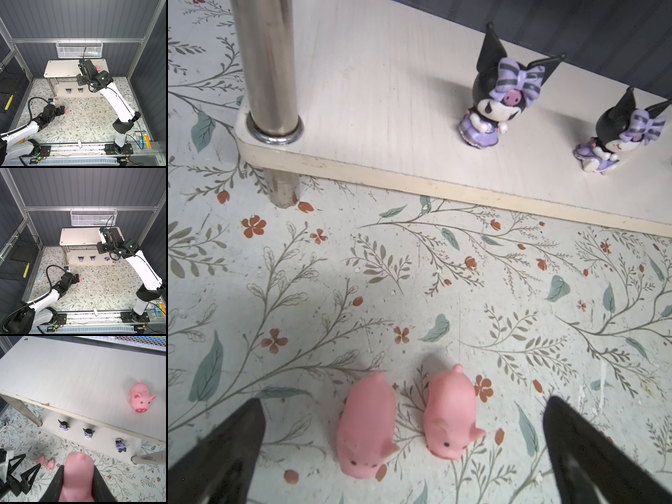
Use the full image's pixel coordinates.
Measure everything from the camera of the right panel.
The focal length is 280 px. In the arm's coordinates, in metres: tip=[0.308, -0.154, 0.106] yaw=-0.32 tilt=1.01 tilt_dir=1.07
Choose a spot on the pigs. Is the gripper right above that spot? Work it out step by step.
Pigs: at (367, 423)
Going straight down, the gripper lands at: (364, 420)
Offset right in the picture ≈ 0.002 m
Offset up in the picture ≈ -0.002 m
Picture right, in the arm's axes = (cos(yaw), sin(yaw)) = (cos(-0.32), sin(-0.32)) = (0.949, -0.315)
Picture up, in the arm's axes = (-sin(yaw), cos(yaw)) = (0.315, 0.949)
Move = offset right × picture right + offset up × picture up = 0.002 × (0.949, -0.315) + (-0.002) × (0.315, 0.949) = (0.001, -0.003) m
New position = tip + move = (0.308, -0.154) + (0.001, -0.003) = (0.309, -0.157) m
Distance to move = √(0.001² + (-0.003)²) = 0.003 m
Lined up (within 0.02 m)? 0.003 < 0.02, so yes
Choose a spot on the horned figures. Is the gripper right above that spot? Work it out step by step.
Horned figures: at (502, 95)
Going straight down, the gripper lands at: (364, 420)
Offset right in the picture ≈ 0.057 m
Offset up in the picture ≈ 0.156 m
Picture right, in the arm's axes = (cos(yaw), sin(yaw)) = (cos(-0.32), sin(-0.32)) = (0.949, -0.315)
Picture up, in the arm's axes = (-sin(yaw), cos(yaw)) = (0.315, 0.949)
Move = offset right × picture right + offset up × picture up = 0.057 × (0.949, -0.315) + 0.156 × (0.315, 0.949) = (0.103, 0.130) m
New position = tip + move = (0.308, -0.154) + (0.103, 0.130) = (0.411, -0.024) m
Distance to move = √(0.103² + 0.130²) = 0.166 m
Lined up (within 0.02 m)? 0.166 ≥ 0.02, so no
